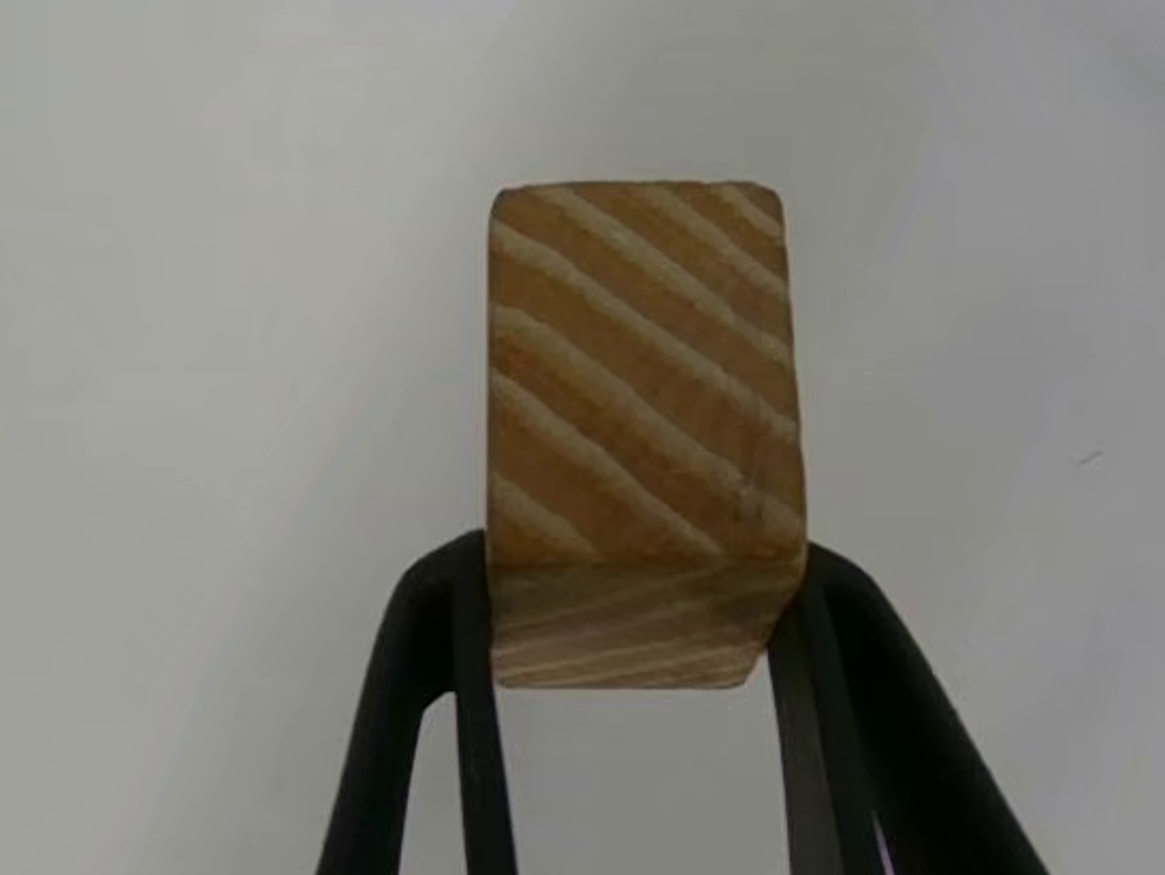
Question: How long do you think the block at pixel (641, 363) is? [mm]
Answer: I'd guess 44 mm.

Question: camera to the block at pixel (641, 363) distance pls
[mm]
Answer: 110 mm.

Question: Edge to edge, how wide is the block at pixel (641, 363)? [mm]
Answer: The block at pixel (641, 363): about 25 mm.

